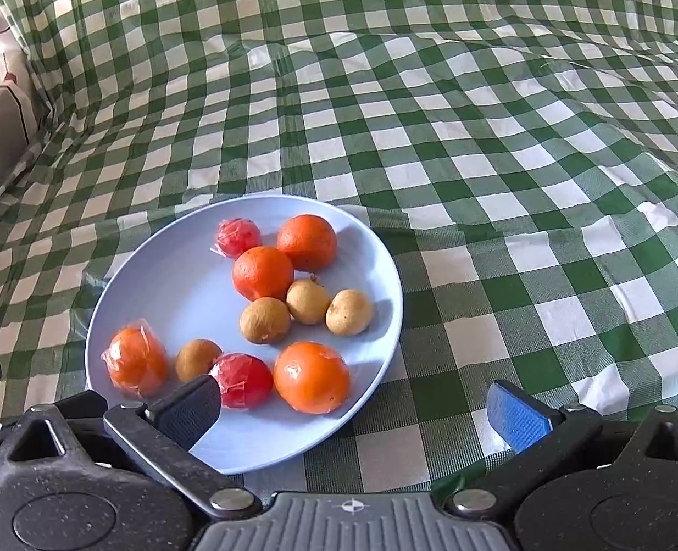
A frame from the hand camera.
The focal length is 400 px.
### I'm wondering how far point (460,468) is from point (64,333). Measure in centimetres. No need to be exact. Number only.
30

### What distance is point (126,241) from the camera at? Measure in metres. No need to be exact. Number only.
0.33

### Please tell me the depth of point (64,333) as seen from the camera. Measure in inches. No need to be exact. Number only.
11

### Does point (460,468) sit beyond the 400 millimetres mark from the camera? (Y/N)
N

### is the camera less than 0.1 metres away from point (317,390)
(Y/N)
N

